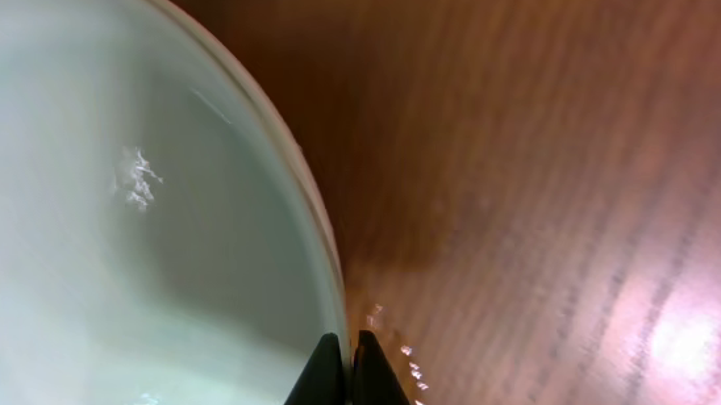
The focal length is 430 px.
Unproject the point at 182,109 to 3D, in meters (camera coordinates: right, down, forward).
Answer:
(-0.051, -0.027, 0.120)

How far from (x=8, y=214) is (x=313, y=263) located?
107mm

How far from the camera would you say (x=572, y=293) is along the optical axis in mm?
117

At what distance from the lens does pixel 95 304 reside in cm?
13.8

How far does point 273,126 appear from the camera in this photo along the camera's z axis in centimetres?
12.2

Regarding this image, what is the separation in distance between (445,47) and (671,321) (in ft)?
0.30

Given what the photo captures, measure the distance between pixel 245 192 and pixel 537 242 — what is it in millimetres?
82

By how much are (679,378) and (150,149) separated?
0.524ft

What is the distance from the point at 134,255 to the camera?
0.13m

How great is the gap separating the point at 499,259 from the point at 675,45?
0.07m

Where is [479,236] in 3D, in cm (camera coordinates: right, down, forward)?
(3.3, 0.9, 12.0)

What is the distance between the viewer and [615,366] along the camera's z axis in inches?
4.63

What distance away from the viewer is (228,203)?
4.84 inches

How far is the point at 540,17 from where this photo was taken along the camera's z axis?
10.7 centimetres

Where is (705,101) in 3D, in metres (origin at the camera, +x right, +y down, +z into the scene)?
(0.080, -0.023, 0.103)

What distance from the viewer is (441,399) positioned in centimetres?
13.1

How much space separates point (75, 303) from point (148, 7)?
9.9cm

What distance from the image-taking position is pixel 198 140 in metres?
0.12
